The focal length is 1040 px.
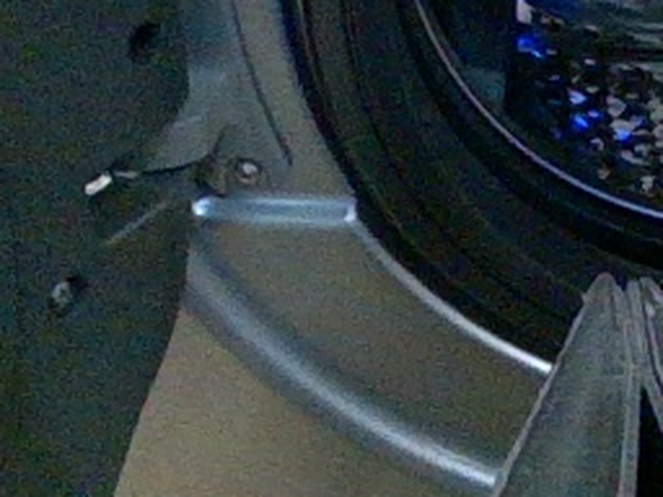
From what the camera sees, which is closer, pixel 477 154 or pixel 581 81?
pixel 477 154

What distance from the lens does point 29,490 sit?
1.011ft

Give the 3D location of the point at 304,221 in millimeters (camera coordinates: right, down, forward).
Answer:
(-9, -10, 366)

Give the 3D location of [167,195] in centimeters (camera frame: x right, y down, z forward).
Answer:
(-4.8, -1.7, 32.4)

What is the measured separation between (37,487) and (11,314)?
0.060 m

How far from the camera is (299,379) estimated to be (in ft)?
1.338

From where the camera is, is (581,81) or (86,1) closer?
(86,1)

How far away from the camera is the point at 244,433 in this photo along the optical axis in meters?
0.433

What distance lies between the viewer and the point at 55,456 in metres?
0.315

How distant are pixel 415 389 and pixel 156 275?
0.413 feet

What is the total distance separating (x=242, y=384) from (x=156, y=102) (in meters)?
0.148

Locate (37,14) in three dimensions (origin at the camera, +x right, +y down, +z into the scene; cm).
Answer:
(-6.8, -5.5, 25.0)

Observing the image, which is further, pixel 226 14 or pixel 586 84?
pixel 586 84

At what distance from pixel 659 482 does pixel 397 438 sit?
0.346m

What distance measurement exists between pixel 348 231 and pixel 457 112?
0.230 feet

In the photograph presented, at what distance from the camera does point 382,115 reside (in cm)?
34.7

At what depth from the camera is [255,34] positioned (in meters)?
0.319

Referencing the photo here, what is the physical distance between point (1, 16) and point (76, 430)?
0.131 metres

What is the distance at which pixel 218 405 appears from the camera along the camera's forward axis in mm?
425

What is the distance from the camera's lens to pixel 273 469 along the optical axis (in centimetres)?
44.6

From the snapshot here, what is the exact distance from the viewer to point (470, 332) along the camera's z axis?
0.394m

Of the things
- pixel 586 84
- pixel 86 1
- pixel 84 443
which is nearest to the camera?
pixel 86 1

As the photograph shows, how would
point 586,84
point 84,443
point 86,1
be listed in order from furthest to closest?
1. point 586,84
2. point 84,443
3. point 86,1
